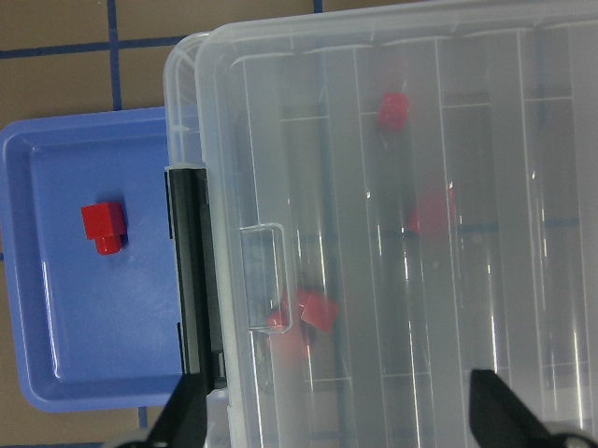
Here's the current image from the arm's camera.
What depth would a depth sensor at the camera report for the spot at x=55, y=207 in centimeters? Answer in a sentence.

In this image, the depth of the spot at x=55, y=207 is roughly 50.8 cm.

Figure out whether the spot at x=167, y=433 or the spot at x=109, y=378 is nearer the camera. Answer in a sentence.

In the depth comparison of the spot at x=109, y=378 and the spot at x=167, y=433, the closer one is the spot at x=167, y=433.

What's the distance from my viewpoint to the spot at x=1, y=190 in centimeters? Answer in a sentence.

The spot at x=1, y=190 appears at a camera distance of 48.5 cm.

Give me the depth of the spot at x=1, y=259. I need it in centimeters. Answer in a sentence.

In this image, the depth of the spot at x=1, y=259 is roughly 51.4 cm.

